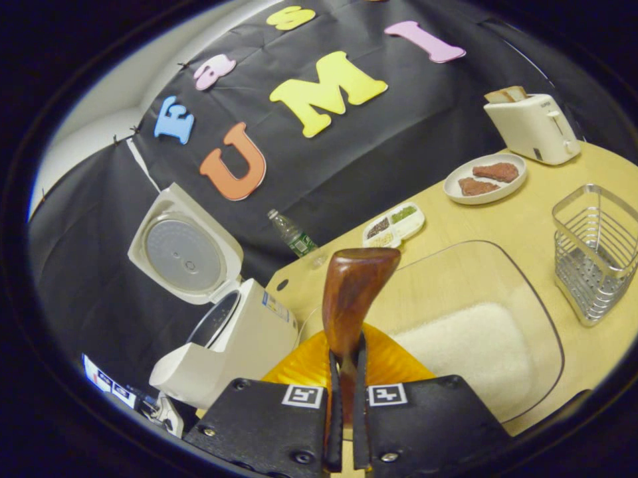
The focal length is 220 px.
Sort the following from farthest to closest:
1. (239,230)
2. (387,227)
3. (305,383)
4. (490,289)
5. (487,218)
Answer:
(239,230) → (387,227) → (487,218) → (490,289) → (305,383)

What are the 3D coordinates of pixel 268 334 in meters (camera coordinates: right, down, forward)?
(-0.078, 0.159, 0.278)

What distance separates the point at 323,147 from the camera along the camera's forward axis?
681mm

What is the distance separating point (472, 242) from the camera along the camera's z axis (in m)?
0.286

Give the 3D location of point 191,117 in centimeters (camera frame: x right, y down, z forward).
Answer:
(-58.6, -60.5, 65.4)

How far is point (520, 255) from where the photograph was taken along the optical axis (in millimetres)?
190

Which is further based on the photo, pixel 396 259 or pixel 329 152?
pixel 329 152

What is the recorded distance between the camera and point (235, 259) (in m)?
0.353

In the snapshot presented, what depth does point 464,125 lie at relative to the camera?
0.478 metres

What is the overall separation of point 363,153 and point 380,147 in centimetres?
6.5

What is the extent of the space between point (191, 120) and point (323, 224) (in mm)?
816

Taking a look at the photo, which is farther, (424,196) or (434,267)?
(424,196)

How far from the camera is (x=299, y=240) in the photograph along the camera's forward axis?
0.578 m

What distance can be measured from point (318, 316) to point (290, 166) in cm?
58.5

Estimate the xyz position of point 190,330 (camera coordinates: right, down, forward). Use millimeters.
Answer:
(-631, 483, 783)

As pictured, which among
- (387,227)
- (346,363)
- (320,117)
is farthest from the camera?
(320,117)

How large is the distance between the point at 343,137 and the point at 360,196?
0.251 meters

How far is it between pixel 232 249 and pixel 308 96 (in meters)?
0.650

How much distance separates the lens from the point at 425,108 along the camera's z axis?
49.7 centimetres

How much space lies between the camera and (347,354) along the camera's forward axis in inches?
3.95

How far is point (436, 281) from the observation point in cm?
27.4

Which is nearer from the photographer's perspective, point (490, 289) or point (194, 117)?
point (490, 289)

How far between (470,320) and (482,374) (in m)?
0.081
